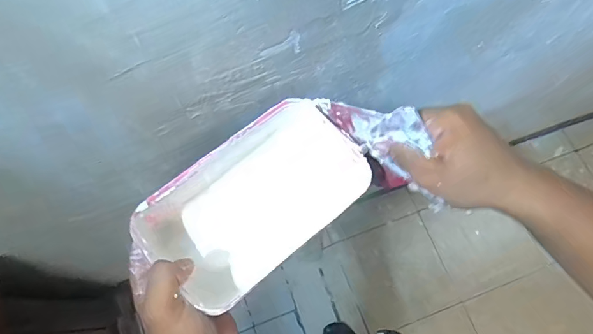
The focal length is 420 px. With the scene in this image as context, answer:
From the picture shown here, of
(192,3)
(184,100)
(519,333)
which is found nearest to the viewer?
(192,3)

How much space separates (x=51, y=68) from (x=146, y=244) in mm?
163

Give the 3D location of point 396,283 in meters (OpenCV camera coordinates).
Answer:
(0.309, 0.360, 1.309)

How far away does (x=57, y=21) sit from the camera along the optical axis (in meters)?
0.301

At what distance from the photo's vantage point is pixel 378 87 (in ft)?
1.983

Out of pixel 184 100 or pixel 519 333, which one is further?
pixel 519 333

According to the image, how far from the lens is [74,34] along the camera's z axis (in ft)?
1.034

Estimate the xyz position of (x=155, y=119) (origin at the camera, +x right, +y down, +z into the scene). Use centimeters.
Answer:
(-15.8, -5.3, 47.2)

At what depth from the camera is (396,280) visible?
1.311 m

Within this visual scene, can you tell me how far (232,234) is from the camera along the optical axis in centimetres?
39.8

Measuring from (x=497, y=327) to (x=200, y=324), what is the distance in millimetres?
1174

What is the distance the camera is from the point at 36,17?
291 mm

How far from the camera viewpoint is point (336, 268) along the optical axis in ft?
4.285

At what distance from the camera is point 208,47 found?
392 mm

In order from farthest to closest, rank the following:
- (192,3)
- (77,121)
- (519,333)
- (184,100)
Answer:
1. (519,333)
2. (184,100)
3. (77,121)
4. (192,3)

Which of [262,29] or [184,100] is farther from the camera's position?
[184,100]

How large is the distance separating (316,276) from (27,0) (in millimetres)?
1127

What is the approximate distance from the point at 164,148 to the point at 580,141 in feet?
4.752

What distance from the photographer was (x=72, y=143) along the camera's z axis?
0.454 meters

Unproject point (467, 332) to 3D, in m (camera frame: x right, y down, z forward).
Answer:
(0.502, 0.485, 1.240)

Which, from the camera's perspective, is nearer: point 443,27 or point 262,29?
point 262,29

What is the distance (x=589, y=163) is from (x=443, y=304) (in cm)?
71.7

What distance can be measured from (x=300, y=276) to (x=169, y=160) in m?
0.790
